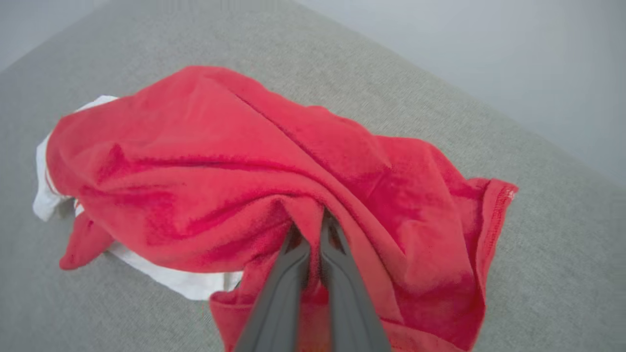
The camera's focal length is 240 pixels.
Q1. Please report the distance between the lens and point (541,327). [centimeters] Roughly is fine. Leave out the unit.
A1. 16

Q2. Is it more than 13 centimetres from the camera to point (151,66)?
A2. yes

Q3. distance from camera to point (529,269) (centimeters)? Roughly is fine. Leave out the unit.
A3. 18

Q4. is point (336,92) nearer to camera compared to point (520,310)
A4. no

